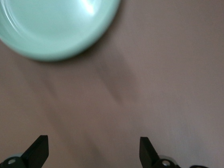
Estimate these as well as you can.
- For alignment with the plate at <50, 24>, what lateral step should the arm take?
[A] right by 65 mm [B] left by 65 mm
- [B] left by 65 mm
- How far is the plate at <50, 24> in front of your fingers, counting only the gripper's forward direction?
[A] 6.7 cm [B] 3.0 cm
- [A] 6.7 cm
